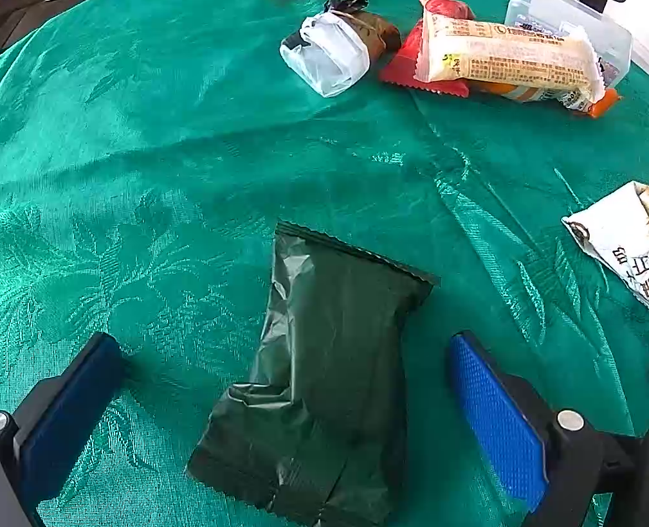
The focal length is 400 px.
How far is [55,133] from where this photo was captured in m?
0.153

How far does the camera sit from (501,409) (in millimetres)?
82

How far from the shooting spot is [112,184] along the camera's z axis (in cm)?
13.9

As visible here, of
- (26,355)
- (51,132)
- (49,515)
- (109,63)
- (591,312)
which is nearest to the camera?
(49,515)

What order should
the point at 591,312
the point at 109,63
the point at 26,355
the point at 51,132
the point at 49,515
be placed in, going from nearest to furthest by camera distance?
the point at 49,515 < the point at 26,355 < the point at 591,312 < the point at 51,132 < the point at 109,63

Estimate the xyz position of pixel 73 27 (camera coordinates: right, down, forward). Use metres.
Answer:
(-0.188, -0.178, 0.215)

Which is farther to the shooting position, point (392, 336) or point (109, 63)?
point (109, 63)

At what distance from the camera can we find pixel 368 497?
0.271 feet

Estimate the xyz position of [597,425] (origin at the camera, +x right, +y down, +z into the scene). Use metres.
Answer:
(0.094, 0.056, 0.103)

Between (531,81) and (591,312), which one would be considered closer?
(591,312)

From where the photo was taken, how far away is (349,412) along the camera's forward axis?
9.1cm

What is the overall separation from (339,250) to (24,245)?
0.121 m

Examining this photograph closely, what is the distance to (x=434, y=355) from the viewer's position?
11.6 centimetres

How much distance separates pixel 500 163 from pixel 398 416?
0.125 meters

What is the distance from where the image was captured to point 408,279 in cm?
11.2

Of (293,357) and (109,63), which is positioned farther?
(109,63)

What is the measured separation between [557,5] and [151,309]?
0.279 m

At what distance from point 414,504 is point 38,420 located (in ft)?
0.315

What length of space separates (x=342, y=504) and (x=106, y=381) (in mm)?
70

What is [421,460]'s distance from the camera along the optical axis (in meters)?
0.100

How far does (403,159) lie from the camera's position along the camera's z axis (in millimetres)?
158

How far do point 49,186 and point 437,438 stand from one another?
0.570 feet

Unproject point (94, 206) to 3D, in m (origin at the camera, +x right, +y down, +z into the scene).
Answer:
(-0.088, -0.021, 0.133)
